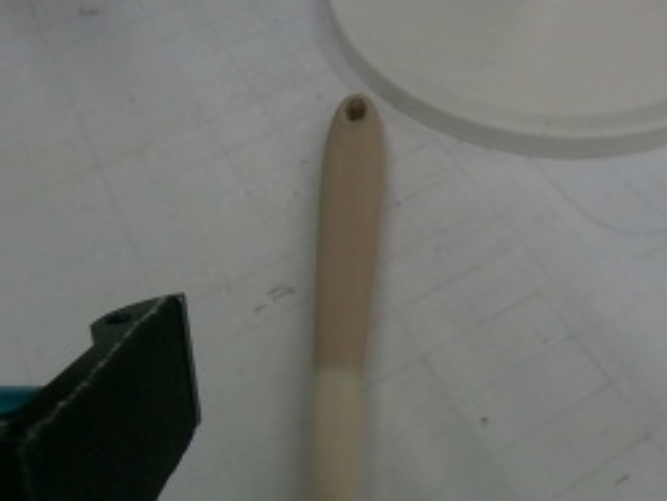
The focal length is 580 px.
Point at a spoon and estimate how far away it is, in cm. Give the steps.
Pixel: (341, 363)
Edges: (314, 353), (365, 357)
Size in pixels = sqrt((365 - 314)^2 + (357 - 353)^2) = 51 px
Actual size: about 1.6 cm
Depth = focal length * actual size / size in pixels = 580 * 1.6 / 51 = 18.2 cm
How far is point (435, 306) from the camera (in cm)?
20.0
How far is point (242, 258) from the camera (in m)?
0.211
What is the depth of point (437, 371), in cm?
18.9
